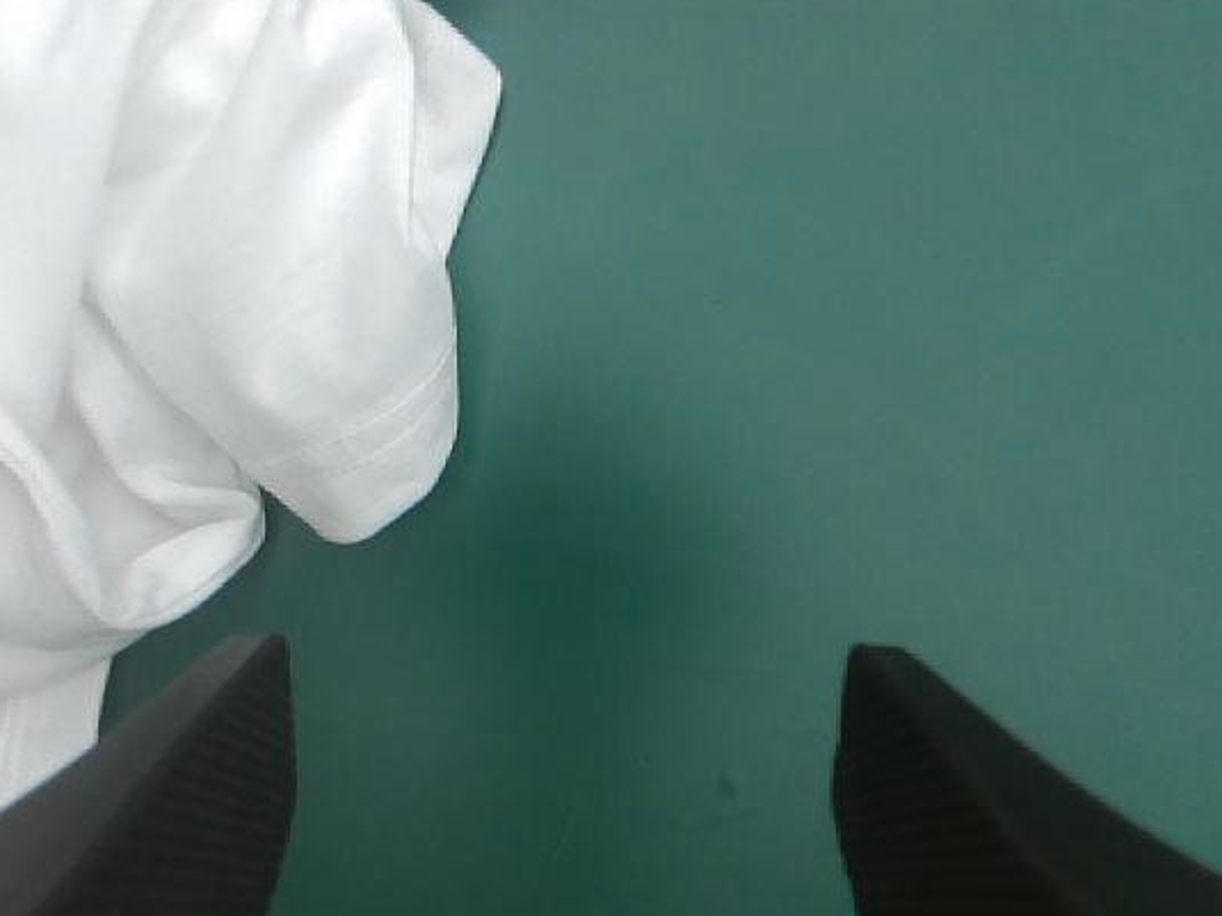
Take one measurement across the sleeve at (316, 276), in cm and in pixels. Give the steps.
Actual span ~ 10.2 cm
Edges: (231, 456), (439, 18)
Span in pixels = sqrt((439 - 231)**2 + (456 - 18)**2) = 485 px
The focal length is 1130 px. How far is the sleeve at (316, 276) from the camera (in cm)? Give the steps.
Distance from the camera = focal length * actual span / span in pixels = 1130 * 10.2 / 485 = 23.8 cm
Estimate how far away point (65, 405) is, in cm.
24.1
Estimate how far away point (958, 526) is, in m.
0.255
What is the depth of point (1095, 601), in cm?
25.5
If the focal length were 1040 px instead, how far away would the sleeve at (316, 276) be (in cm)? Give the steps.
Distance from the camera = focal length * actual span / span in pixels = 1040 * 10.2 / 485 = 21.9 cm
